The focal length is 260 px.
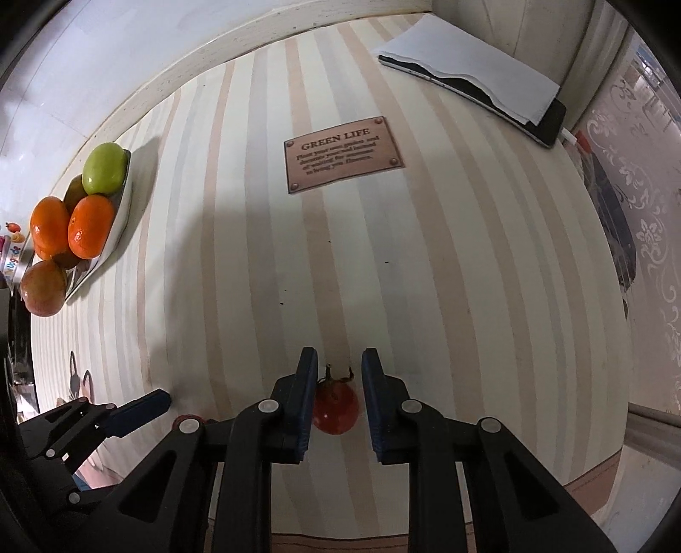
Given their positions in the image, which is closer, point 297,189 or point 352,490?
point 352,490

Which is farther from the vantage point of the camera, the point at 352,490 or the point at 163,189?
the point at 163,189

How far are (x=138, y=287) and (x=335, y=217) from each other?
17.9 centimetres

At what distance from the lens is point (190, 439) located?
0.06 metres

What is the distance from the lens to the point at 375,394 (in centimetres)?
8.6

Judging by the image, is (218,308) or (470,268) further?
(218,308)

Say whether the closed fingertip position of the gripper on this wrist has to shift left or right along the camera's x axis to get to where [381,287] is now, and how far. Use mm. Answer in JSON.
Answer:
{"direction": "right", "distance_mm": 21}

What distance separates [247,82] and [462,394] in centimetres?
32.0

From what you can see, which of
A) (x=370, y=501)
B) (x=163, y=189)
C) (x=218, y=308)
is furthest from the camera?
(x=163, y=189)

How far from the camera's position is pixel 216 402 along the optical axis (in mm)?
147

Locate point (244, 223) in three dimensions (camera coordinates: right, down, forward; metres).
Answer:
(-0.062, -0.043, 0.162)

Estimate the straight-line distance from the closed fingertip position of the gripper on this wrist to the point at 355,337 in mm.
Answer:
15

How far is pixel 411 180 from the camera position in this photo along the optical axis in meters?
0.14

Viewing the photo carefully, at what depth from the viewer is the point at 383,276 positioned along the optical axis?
0.451 ft

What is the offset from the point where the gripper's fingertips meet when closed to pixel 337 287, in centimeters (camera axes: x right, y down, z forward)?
(-0.2, -3.7, 1.2)

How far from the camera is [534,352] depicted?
113 mm

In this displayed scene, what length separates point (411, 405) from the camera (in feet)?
0.25

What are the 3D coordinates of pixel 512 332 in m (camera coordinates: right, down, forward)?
(0.093, 0.024, 0.117)

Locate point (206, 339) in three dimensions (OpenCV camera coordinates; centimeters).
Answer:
(-8.6, 3.3, 15.5)

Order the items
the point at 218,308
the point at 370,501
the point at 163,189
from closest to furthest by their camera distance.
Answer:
the point at 370,501 → the point at 218,308 → the point at 163,189

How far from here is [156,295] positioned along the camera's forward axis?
0.17m

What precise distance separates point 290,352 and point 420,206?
0.11m

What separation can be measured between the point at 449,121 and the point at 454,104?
22mm

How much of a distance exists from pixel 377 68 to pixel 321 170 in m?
0.12

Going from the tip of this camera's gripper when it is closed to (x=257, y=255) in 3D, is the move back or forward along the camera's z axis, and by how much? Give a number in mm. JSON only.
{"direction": "forward", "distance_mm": 26}

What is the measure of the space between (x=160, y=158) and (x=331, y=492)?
32.7cm

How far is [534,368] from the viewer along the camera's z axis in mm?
111
